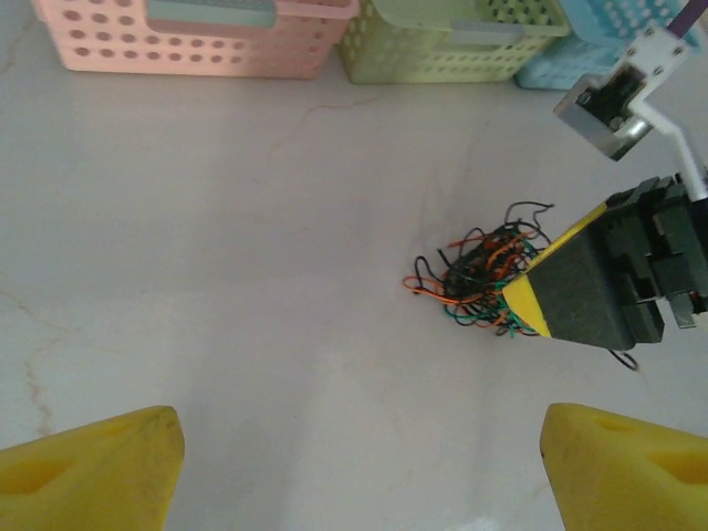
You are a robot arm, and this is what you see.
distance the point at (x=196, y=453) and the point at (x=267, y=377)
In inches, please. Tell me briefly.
Around 2.4 inches.
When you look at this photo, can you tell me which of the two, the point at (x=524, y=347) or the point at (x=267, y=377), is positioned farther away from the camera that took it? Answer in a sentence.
The more distant is the point at (x=524, y=347).
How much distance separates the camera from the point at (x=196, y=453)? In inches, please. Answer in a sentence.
The point at (x=196, y=453) sits about 10.2 inches away.
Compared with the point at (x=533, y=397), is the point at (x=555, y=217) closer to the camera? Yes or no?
No
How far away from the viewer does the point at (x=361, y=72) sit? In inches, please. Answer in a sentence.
I'd estimate 15.0 inches.
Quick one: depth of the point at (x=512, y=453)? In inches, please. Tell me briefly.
13.1 inches from the camera.
